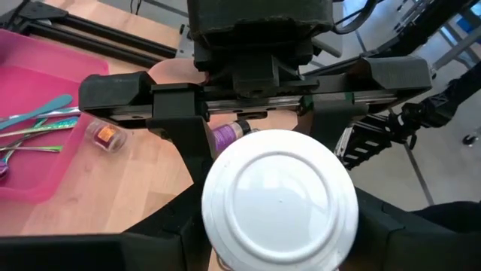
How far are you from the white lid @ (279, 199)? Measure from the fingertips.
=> 4.0cm.
